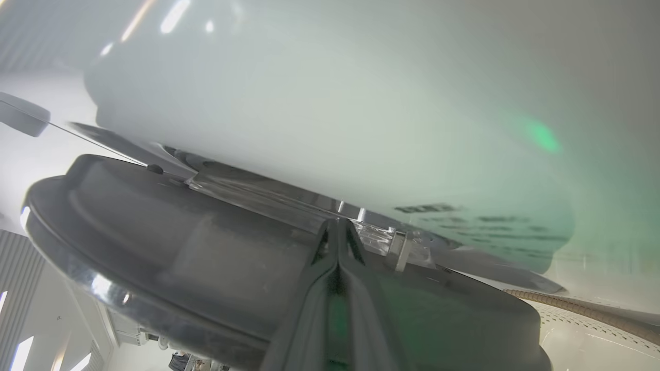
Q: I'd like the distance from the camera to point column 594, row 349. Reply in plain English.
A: The distance from the camera to point column 594, row 349 is 13 inches.
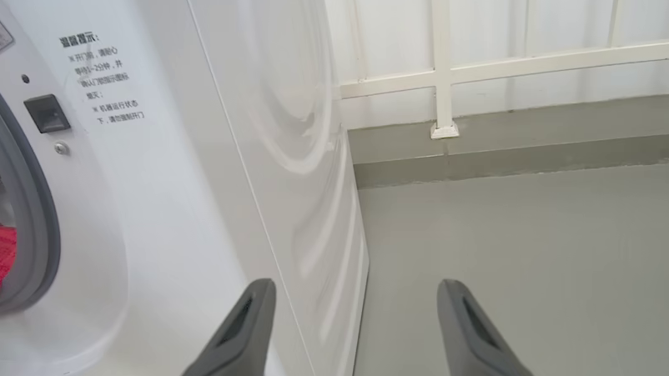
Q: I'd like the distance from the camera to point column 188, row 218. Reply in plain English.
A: The distance from the camera to point column 188, row 218 is 10 inches.
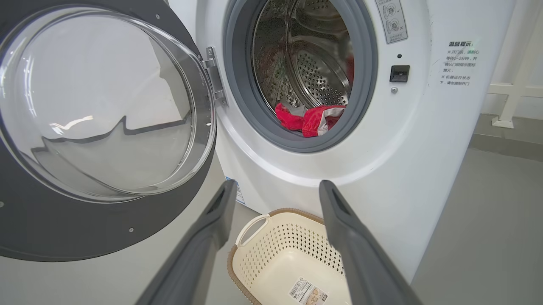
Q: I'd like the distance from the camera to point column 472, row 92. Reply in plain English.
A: The distance from the camera to point column 472, row 92 is 9 inches.
